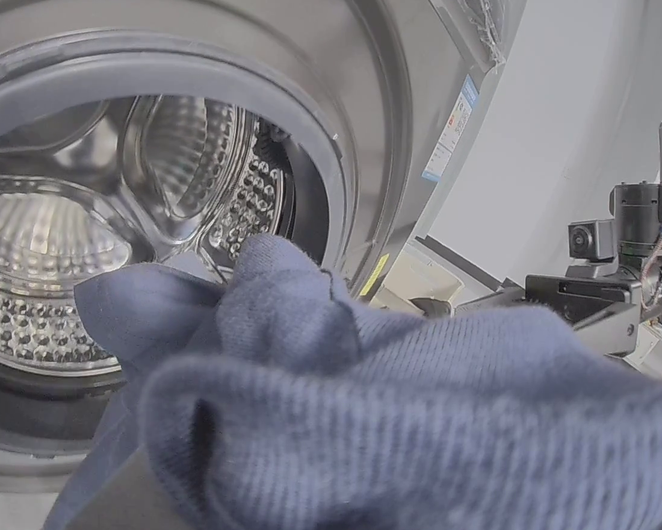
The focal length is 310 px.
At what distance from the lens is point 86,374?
9.76 inches

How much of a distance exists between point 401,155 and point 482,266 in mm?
2339

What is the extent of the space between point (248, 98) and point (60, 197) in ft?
1.199

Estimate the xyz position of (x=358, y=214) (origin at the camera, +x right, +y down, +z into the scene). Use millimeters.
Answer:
(24, -43, 272)

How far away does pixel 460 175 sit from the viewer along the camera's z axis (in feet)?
7.368

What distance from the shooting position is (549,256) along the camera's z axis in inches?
87.65

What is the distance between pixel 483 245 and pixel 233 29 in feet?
8.154

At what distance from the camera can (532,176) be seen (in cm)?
202.2

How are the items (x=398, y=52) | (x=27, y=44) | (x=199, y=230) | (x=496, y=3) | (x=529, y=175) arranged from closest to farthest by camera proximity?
(x=27, y=44) → (x=398, y=52) → (x=496, y=3) → (x=199, y=230) → (x=529, y=175)

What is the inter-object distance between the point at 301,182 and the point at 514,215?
237.3cm

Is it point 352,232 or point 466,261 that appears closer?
point 352,232

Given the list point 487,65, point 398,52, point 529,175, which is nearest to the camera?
point 398,52

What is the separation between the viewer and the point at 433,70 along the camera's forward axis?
0.205m

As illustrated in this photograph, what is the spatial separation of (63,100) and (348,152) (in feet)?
0.566

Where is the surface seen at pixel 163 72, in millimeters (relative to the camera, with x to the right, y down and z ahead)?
(-60, -68, 87)

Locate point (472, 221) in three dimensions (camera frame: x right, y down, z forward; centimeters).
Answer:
(106.8, -28.5, 228.4)

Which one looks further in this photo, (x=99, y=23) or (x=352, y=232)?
(x=352, y=232)

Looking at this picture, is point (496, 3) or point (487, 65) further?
point (487, 65)

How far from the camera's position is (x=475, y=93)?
0.967 ft

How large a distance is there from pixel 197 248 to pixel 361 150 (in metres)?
0.404

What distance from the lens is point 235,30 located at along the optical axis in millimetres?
101

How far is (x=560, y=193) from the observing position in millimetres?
2041

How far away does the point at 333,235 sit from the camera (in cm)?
24.9
